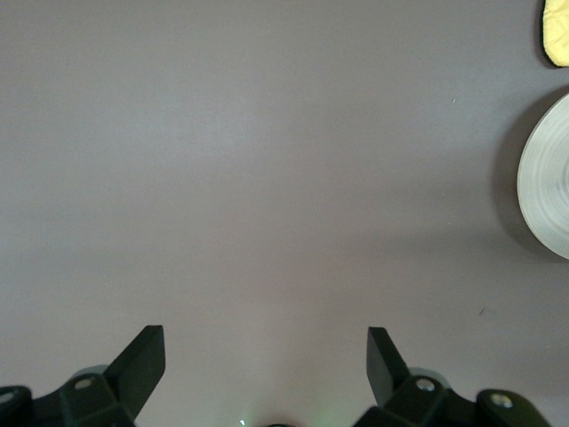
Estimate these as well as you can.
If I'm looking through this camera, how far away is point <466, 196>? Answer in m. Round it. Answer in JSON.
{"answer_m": 0.59}
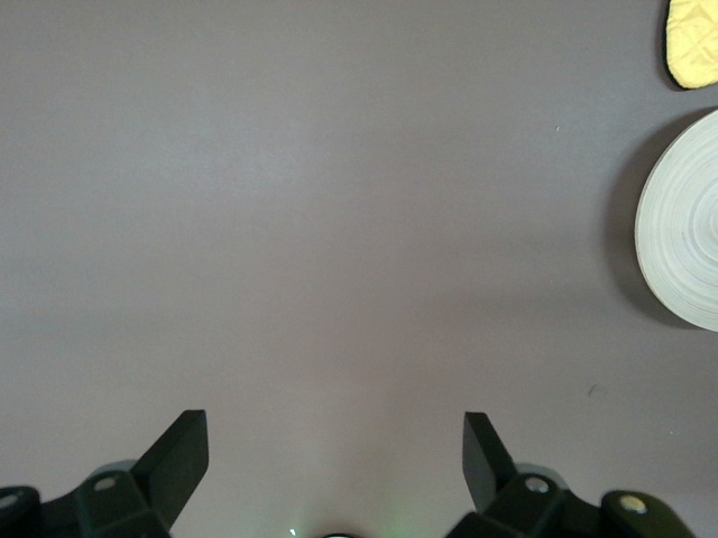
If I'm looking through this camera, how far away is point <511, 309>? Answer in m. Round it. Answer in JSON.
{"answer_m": 0.62}
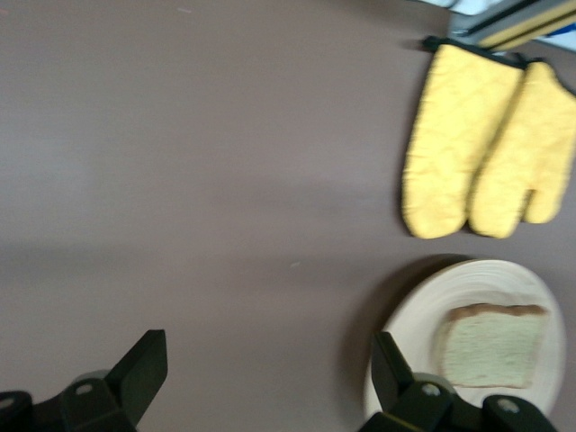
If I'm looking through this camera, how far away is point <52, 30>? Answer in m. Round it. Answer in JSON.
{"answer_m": 0.31}
